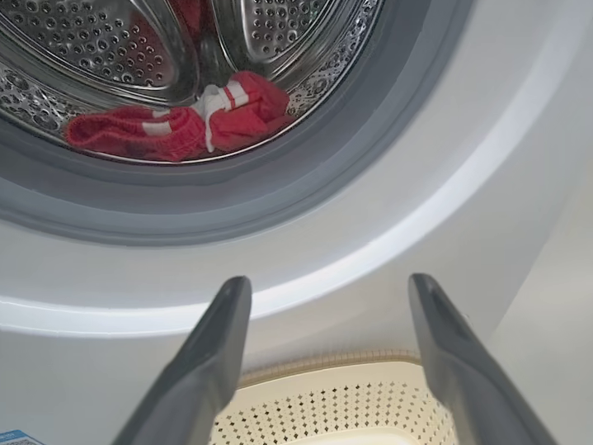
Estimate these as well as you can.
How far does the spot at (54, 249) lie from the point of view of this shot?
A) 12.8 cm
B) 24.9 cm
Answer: B)
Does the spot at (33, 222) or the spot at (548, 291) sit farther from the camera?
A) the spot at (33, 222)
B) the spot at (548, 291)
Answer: B)
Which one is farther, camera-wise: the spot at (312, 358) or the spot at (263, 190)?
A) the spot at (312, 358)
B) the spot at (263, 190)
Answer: A)
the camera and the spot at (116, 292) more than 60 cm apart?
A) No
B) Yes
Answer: A)
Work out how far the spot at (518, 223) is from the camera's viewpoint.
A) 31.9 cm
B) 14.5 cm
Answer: A)
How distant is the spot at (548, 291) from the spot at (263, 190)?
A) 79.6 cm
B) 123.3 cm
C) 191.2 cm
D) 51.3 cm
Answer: D)
